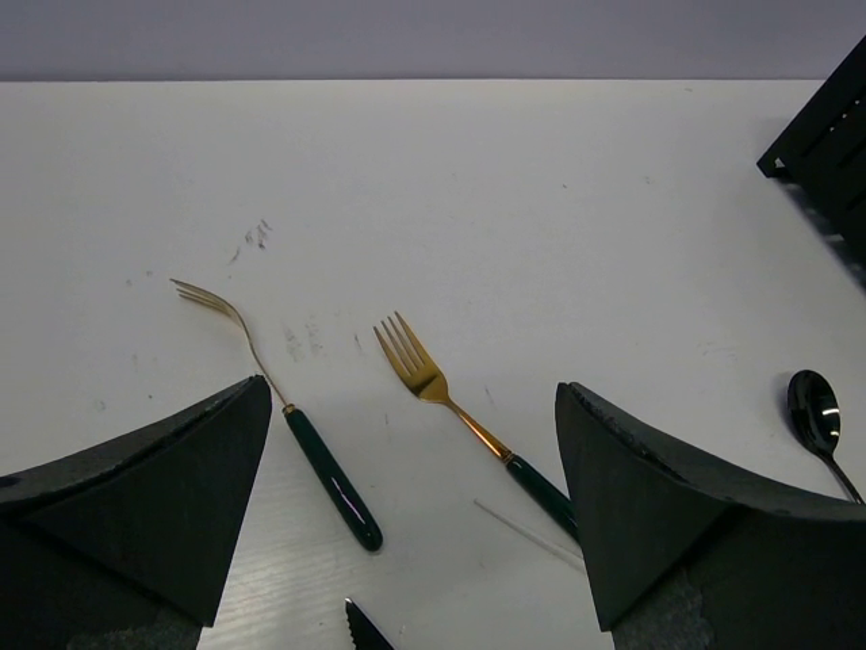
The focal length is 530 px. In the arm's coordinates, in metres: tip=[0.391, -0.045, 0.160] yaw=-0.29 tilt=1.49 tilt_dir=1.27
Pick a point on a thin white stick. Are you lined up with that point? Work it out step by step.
Thin white stick: pixel (555, 549)
Going straight down, the gripper lands at: (378, 523)
Offset right in the picture: about 0.095 m
Offset up in the picture: about -0.006 m
Picture right, in the arm's axes = (cos(yaw), sin(yaw)) = (cos(-0.29), sin(-0.29)) = (0.958, -0.286)
Picture up, in the arm's axes = (-sin(yaw), cos(yaw)) = (0.286, 0.958)
Move = offset right * picture right + offset up * picture up = 0.095 * (0.958, -0.286) + (-0.006) * (0.286, 0.958) = (0.089, -0.033) m
Target = tip + move = (0.391, -0.045) + (0.089, -0.033) = (0.480, -0.078) m
Length of the move = sqrt(0.089^2 + (-0.033)^2) = 0.095 m
Lined up (within 0.02 m)? 0.095 >= 0.02, so no
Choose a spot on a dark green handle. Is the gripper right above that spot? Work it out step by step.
Dark green handle: pixel (344, 494)
Going straight down, the gripper lands at: (378, 523)
Offset right in the picture: about -0.018 m
Offset up in the picture: about 0.012 m
Picture right, in the arm's axes = (cos(yaw), sin(yaw)) = (cos(-0.29), sin(-0.29)) = (0.958, -0.286)
Picture up, in the arm's axes = (-sin(yaw), cos(yaw)) = (0.286, 0.958)
Move = offset right * picture right + offset up * picture up = -0.018 * (0.958, -0.286) + 0.012 * (0.286, 0.958) = (-0.014, 0.017) m
Target = tip + move = (0.391, -0.045) + (-0.014, 0.017) = (0.377, -0.028) m
Length of the move = sqrt((-0.014)^2 + 0.017^2) = 0.022 m
Lined up (within 0.02 m)? 0.022 >= 0.02, so no
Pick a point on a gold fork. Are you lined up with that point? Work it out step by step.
Gold fork: pixel (416, 369)
Going straight down, the gripper lands at: (378, 523)
Offset right in the picture: about 0.017 m
Offset up in the picture: about 0.091 m
Picture right, in the arm's axes = (cos(yaw), sin(yaw)) = (cos(-0.29), sin(-0.29)) = (0.958, -0.286)
Picture up, in the arm's axes = (-sin(yaw), cos(yaw)) = (0.286, 0.958)
Move = offset right * picture right + offset up * picture up = 0.017 * (0.958, -0.286) + 0.091 * (0.286, 0.958) = (0.042, 0.082) m
Target = tip + move = (0.391, -0.045) + (0.042, 0.082) = (0.433, 0.037) m
Length of the move = sqrt(0.042^2 + 0.082^2) = 0.092 m
Lined up (within 0.02 m)? 0.092 >= 0.02, so no
